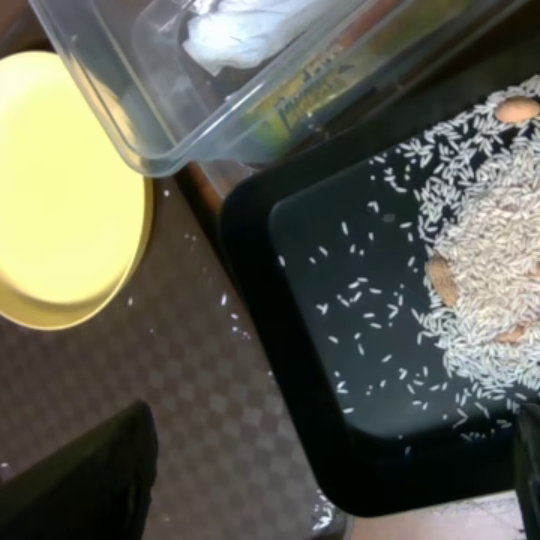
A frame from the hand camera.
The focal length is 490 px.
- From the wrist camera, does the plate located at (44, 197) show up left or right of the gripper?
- Going by the photo, left.
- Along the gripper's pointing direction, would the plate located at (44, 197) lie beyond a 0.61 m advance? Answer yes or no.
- No.
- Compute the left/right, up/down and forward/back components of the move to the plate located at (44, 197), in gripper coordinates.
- Go 0.205 m left, 0.026 m down and 0.262 m forward.
